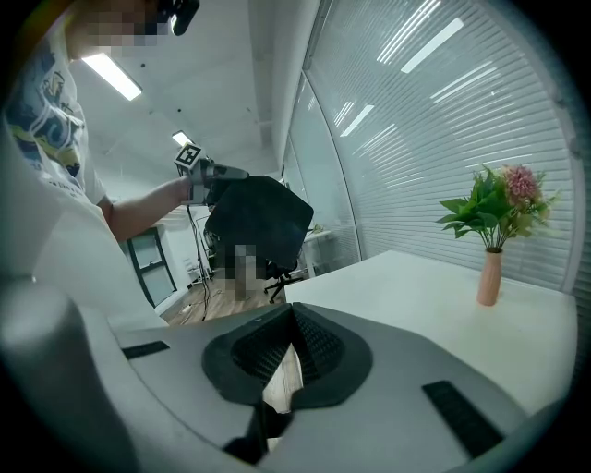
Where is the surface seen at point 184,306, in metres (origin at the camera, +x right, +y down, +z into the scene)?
(-2.277, 1.515, 2.228)

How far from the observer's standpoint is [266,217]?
35.8 cm

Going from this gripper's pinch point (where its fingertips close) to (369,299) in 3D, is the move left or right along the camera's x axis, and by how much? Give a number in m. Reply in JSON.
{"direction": "right", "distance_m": 0.245}

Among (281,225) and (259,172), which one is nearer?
(281,225)

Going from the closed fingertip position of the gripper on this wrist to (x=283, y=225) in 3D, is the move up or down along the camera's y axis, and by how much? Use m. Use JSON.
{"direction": "up", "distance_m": 0.072}

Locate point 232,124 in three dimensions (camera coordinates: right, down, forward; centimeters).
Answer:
(-150.3, -262.6, 268.6)

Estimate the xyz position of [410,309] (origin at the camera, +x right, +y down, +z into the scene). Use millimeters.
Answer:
(311, 205, 282)

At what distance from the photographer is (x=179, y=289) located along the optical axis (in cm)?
295.2

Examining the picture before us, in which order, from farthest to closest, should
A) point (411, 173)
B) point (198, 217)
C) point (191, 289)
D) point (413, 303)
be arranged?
point (198, 217)
point (191, 289)
point (411, 173)
point (413, 303)

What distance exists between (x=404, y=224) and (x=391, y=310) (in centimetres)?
47.0

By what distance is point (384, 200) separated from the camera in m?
0.682

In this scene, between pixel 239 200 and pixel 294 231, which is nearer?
pixel 239 200

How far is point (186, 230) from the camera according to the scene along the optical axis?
384.0 cm

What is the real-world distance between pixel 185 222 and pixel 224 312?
360.0cm

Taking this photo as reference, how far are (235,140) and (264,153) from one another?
106.8cm

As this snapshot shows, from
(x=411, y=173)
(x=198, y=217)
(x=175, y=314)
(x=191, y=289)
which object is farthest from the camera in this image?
(x=198, y=217)

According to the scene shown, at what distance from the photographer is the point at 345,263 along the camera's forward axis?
1.370m

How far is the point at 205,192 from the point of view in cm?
31.4

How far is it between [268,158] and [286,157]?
1689mm

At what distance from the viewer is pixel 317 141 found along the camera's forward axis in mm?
1229

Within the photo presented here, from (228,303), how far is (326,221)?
2.095 meters

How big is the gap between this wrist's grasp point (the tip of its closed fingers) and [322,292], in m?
0.458

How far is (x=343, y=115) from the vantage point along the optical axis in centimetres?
74.4

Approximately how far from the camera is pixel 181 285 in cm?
298.5

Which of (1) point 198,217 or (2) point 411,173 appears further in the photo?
(1) point 198,217

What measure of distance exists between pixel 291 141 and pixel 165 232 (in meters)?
3.833

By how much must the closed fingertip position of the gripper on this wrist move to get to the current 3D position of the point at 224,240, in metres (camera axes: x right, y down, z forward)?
(-0.166, -0.034, 0.218)
